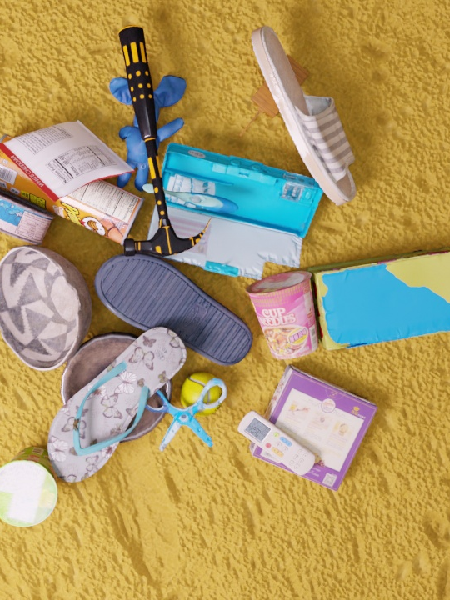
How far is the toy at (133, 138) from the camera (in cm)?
109.0
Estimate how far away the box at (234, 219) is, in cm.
110.0
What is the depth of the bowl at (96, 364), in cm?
112.9
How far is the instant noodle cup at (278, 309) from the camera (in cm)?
111.4
